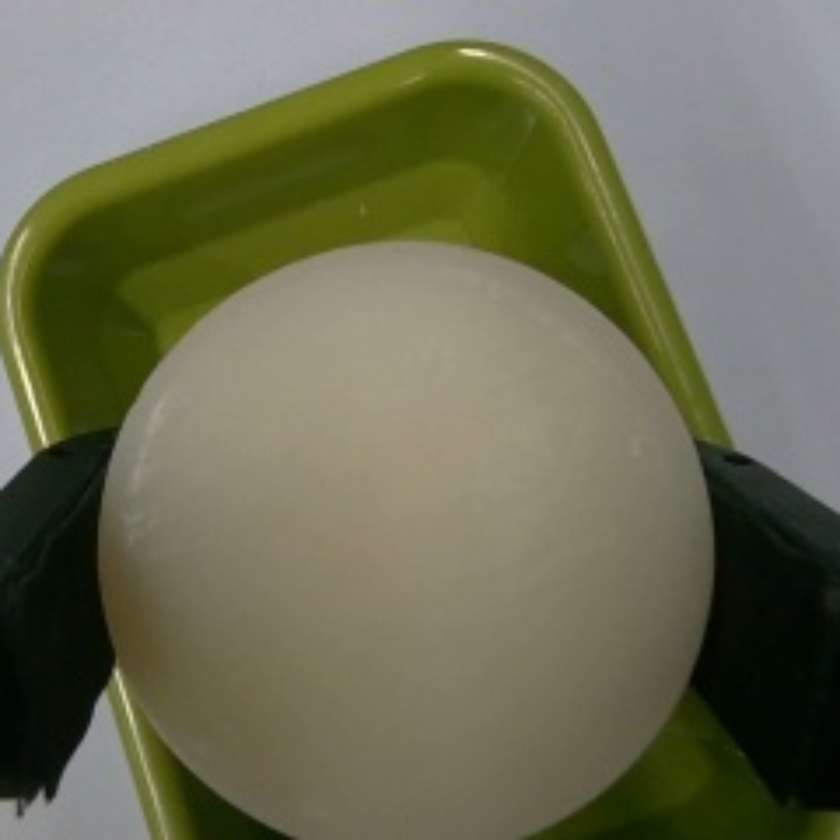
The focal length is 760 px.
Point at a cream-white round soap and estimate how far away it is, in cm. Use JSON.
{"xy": [407, 533], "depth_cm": 7.2}
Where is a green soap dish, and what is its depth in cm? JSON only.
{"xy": [439, 148], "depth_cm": 12.5}
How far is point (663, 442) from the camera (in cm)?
7.5
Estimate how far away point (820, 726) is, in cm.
6.6
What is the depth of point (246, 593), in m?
0.073
